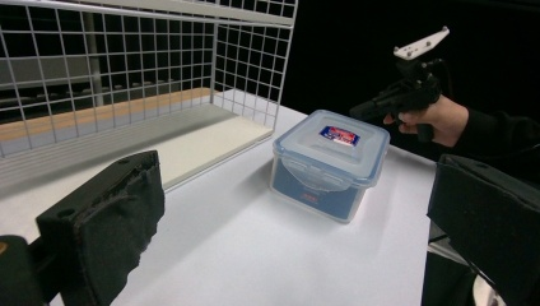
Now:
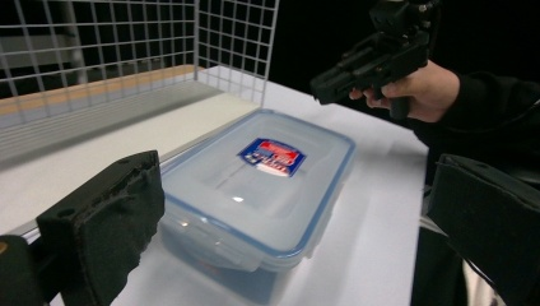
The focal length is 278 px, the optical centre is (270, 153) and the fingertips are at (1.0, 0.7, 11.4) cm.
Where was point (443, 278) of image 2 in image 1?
[455, 300]
